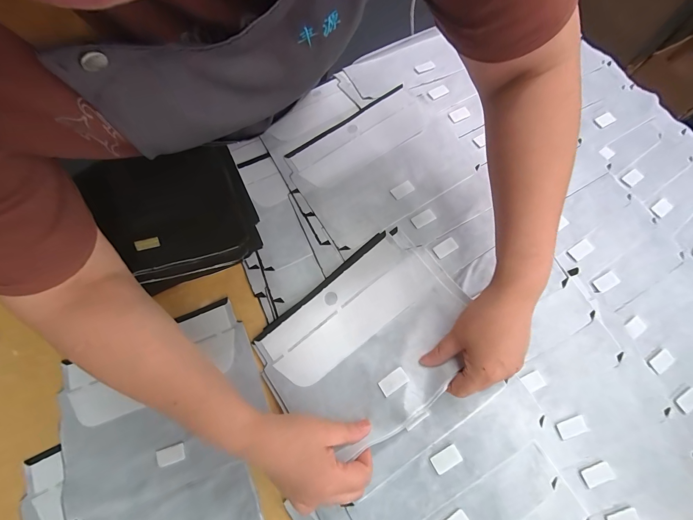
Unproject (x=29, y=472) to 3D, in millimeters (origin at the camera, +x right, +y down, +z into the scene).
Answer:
(-388, 260, 371)

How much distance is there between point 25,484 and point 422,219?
60.3 cm

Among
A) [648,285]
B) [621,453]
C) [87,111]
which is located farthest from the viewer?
[648,285]

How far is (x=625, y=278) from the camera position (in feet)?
1.346

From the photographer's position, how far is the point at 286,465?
27.0 cm

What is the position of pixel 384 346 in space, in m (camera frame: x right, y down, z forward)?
(0.047, 0.107, 0.374)

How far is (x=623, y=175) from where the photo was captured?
0.466 meters

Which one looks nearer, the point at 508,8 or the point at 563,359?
the point at 508,8

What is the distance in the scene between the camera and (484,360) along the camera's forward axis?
0.290 meters

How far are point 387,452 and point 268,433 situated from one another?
0.526ft

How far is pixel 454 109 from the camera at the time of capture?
49.2 cm

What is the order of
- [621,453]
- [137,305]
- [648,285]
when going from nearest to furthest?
[137,305]
[621,453]
[648,285]

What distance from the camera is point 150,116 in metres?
0.238

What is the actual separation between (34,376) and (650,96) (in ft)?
3.432

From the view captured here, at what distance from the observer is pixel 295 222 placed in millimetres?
462

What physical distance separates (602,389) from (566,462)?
9.7 cm

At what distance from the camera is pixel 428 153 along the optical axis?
0.466 metres

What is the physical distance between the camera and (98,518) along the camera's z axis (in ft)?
1.163

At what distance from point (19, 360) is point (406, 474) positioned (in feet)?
1.749

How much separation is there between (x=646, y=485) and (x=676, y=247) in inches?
12.51

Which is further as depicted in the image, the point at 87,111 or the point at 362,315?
the point at 362,315

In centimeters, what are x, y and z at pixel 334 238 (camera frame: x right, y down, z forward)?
(-1.8, -3.2, 44.0)

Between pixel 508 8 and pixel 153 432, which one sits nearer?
pixel 508 8
